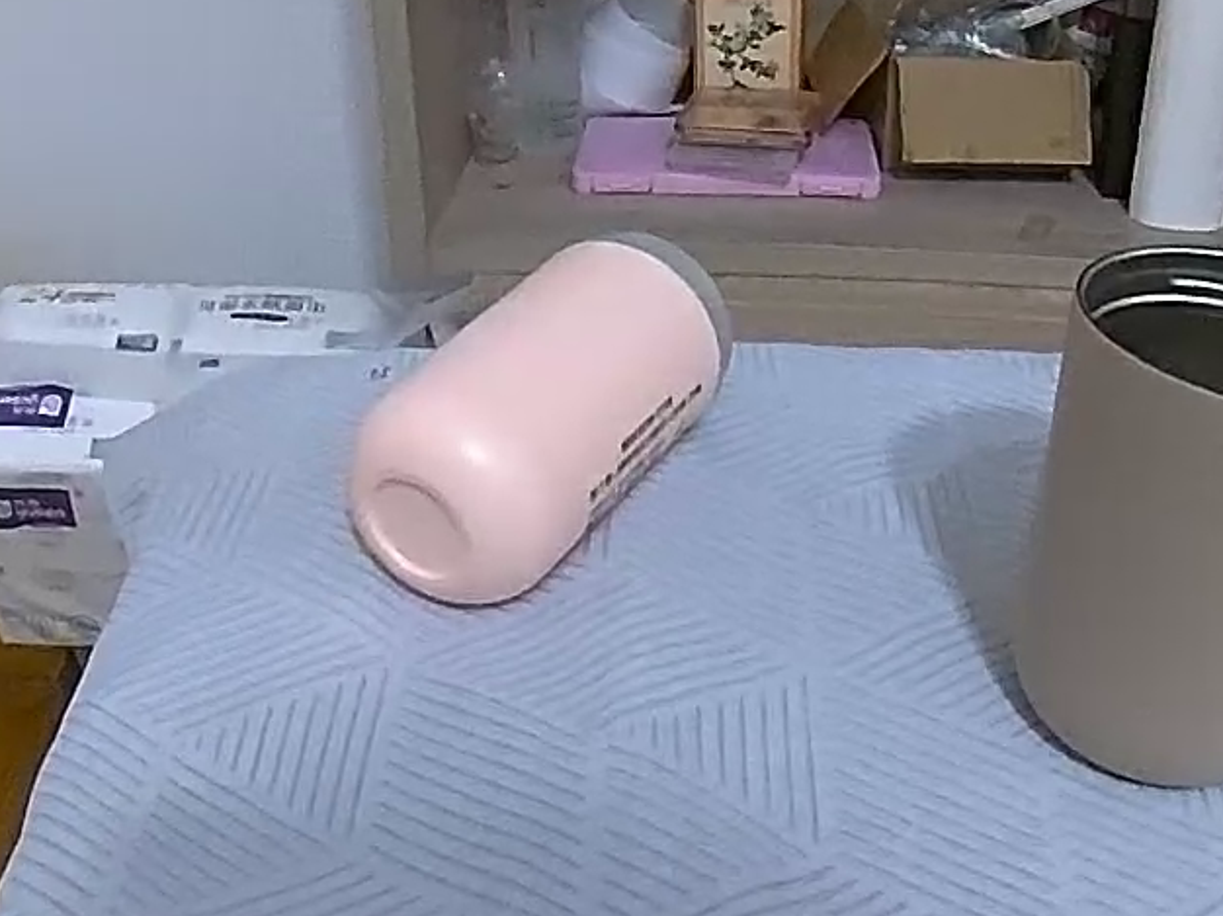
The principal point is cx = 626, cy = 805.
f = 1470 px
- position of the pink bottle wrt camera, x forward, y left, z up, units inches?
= (14.1, 0.7, 2.7)
